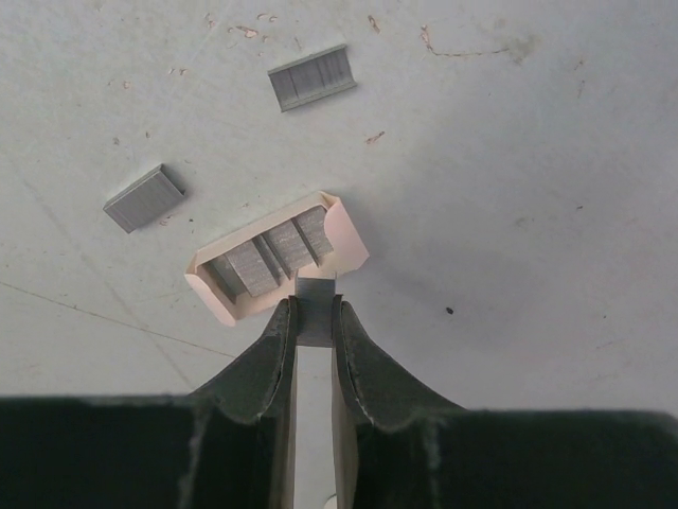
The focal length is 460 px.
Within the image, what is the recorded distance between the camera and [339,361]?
0.09 metres

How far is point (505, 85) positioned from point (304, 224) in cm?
8.8

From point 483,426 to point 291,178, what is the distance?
14.4 centimetres

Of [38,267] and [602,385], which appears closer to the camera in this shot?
[38,267]

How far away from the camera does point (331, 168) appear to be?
16.9cm

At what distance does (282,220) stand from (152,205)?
47 mm

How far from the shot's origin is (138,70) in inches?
5.48

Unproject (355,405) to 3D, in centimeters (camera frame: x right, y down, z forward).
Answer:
(0.2, 2.2, 6.7)

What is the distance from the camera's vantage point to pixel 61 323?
0.19 meters

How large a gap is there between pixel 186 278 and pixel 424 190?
97 mm

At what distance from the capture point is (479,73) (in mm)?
158

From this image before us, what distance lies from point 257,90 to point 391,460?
135 millimetres

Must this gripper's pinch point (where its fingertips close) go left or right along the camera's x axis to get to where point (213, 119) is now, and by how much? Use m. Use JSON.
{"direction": "left", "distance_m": 0.035}

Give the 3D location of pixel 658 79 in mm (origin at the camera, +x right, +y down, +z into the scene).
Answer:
(117, -64, 171)

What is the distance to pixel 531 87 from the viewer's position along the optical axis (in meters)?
0.17

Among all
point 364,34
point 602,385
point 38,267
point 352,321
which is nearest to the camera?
point 352,321

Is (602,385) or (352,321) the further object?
(602,385)

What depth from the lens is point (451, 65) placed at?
0.15 m

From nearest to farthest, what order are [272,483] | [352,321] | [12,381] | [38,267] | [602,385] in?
1. [272,483]
2. [352,321]
3. [38,267]
4. [12,381]
5. [602,385]

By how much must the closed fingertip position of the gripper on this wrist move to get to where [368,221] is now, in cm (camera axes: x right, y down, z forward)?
(1.9, -3.0, 3.4)

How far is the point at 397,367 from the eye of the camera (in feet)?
0.29

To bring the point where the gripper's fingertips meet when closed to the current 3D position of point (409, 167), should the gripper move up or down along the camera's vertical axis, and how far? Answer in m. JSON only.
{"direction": "up", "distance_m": 0.050}

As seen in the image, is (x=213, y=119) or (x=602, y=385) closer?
(x=213, y=119)

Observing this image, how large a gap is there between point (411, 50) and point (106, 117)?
0.10 m

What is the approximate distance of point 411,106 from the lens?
0.16 m

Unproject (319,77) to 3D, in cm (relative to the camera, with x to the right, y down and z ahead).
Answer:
(-0.7, -5.8, 15.0)

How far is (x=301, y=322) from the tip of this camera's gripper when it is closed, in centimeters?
2.5
